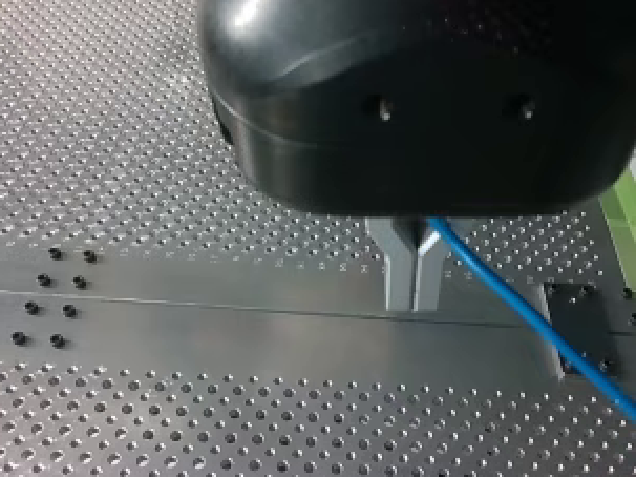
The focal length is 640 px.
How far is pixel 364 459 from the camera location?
1.545 ft

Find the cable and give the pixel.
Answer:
(550,335)

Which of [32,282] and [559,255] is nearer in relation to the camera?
[32,282]

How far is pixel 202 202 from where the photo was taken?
644 mm

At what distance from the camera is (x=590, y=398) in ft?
1.686

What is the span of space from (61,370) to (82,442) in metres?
0.066

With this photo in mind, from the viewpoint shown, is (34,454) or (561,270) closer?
(34,454)

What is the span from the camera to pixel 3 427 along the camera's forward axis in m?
0.481

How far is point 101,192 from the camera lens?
25.53 inches

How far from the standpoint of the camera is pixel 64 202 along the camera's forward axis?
0.636 meters

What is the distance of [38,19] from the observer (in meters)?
0.847

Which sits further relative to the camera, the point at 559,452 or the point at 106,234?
the point at 106,234

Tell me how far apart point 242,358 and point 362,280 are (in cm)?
13.3

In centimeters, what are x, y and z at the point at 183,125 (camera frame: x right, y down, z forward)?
(-14.7, -12.5, 72.3)

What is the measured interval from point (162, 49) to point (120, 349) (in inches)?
17.23

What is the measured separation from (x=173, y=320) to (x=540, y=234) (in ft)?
1.206

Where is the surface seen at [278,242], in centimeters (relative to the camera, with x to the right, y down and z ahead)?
(-3.8, 0.4, 61.4)

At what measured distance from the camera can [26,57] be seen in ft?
2.599
